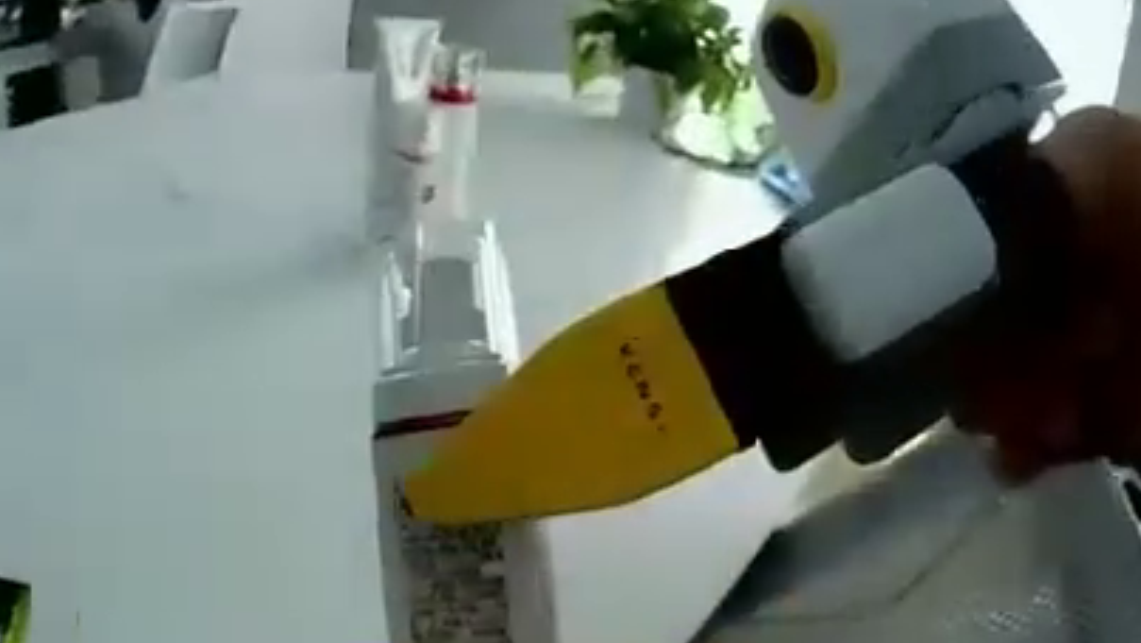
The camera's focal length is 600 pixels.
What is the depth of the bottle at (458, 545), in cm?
9.9
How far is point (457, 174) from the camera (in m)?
0.456
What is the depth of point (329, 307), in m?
0.392
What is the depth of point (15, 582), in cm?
18.6
